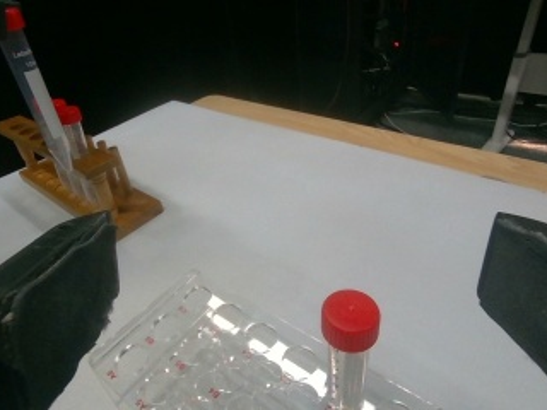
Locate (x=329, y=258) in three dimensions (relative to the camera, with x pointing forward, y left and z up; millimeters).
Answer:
(332, -49, -48)

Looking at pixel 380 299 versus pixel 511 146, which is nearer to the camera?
pixel 380 299

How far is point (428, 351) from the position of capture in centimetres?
25.3

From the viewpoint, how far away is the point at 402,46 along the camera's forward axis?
2.017 meters

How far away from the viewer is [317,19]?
1.533m

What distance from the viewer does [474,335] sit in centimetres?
26.0

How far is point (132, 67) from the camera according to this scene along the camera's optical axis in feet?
4.112

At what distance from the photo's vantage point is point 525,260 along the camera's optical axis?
0.074 meters

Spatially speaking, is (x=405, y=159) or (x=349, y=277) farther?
(x=405, y=159)

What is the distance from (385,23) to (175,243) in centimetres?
192.1

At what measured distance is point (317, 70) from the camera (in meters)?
1.655

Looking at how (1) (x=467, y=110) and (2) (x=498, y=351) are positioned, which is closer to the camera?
(2) (x=498, y=351)

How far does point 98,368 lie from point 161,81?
1.354 metres

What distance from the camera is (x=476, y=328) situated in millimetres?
264

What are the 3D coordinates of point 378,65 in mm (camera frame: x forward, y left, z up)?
(1870, -523, 696)

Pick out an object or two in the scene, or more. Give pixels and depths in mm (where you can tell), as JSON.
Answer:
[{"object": "clear well plate", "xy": [192, 354]}, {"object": "lifted tube", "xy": [38, 94], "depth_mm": 260}]

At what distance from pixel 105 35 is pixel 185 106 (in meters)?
0.679

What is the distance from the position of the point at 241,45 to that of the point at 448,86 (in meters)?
0.943
